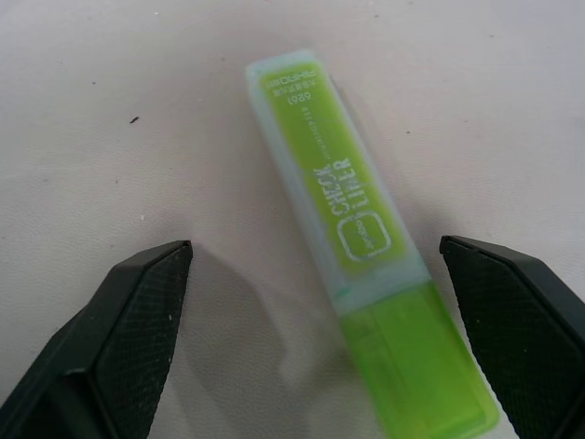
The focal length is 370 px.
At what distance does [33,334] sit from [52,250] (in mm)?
23

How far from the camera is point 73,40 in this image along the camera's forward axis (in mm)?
131

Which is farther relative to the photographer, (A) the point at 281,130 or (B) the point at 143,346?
(A) the point at 281,130

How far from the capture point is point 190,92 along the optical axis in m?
0.123

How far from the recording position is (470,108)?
125 mm

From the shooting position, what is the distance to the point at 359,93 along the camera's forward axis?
0.415 feet

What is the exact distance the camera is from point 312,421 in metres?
0.089

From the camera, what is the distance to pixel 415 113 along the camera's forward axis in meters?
0.124

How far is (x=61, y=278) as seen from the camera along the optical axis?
10.0 centimetres

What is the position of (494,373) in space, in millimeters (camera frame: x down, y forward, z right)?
(31, 75, 41)

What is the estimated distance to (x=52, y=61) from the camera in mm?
127

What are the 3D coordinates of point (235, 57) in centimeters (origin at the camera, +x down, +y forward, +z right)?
(-5.8, 13.0, -2.0)

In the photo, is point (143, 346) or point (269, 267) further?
point (269, 267)

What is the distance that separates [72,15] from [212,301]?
122 millimetres

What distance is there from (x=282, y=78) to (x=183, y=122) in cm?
3.6

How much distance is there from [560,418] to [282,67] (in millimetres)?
104

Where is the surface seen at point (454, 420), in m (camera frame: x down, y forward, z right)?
(0.043, 0.077, 0.034)

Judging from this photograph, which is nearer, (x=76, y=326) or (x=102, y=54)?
(x=76, y=326)

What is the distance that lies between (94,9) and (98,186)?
0.248 feet

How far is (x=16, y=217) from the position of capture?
0.105 meters

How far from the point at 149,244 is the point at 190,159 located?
29 mm
